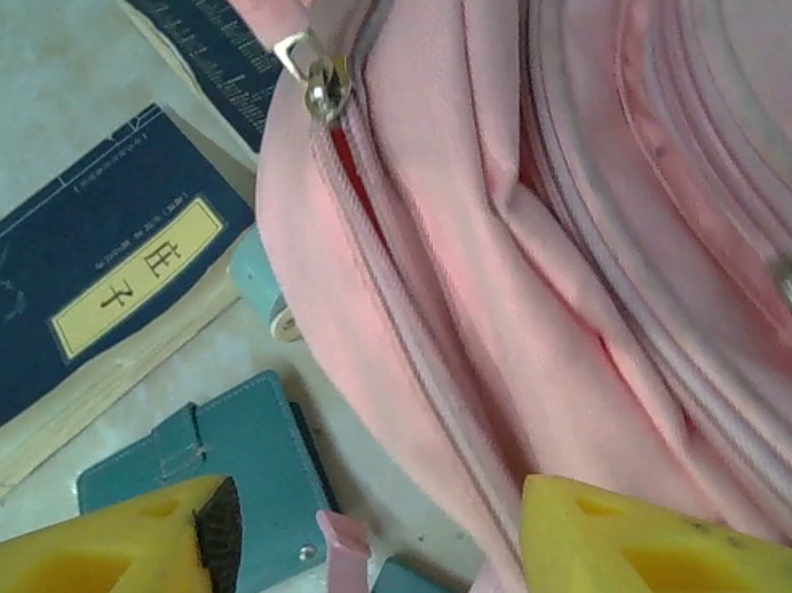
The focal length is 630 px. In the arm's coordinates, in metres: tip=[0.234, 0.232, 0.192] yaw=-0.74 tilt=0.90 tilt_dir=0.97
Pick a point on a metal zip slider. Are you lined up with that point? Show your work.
Metal zip slider: at (321, 84)
Spot straight below the gripper: (455, 542)
Offset right in the image: about -0.010 m
Offset up in the image: about 0.079 m
Image right, in the arm's axes = (cos(yaw), sin(yaw)) = (cos(-0.74), sin(-0.74)) = (0.738, -0.674)
Image up, in the arm's axes = (-sin(yaw), cos(yaw)) = (0.674, 0.738)
Move = offset right * image right + offset up * image up = -0.010 * (0.738, -0.674) + 0.079 * (0.674, 0.738) = (0.046, 0.065) m
Goal = tip + move = (0.234, 0.232) + (0.046, 0.065) = (0.280, 0.297) m
Length of the move = sqrt(0.046^2 + 0.065^2) = 0.080 m
Lined up (within 0.02 m)? 0.080 >= 0.02, so no
